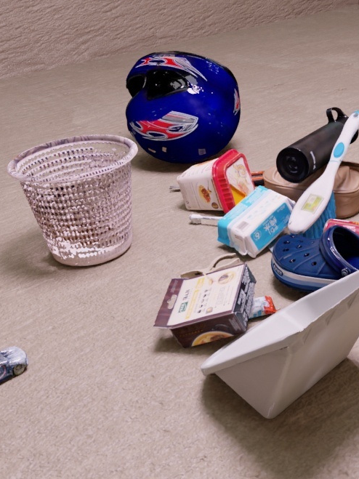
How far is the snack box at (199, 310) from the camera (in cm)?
97.1
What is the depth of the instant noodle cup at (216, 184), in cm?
137.0
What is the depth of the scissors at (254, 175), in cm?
149.3
